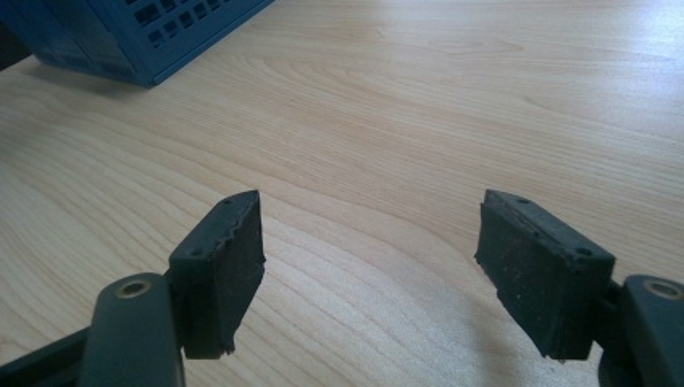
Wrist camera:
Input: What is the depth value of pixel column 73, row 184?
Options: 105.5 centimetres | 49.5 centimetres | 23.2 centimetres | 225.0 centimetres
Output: 23.2 centimetres
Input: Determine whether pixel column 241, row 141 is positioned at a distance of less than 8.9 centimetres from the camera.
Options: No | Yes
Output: No
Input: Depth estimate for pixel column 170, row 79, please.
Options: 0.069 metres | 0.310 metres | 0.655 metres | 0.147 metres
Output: 0.310 metres
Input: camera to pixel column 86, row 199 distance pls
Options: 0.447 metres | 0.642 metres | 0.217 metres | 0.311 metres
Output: 0.217 metres
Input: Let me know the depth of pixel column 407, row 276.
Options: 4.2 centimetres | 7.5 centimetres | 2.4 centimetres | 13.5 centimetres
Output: 13.5 centimetres
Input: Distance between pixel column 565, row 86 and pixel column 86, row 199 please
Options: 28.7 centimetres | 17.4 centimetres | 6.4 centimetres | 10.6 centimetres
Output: 28.7 centimetres
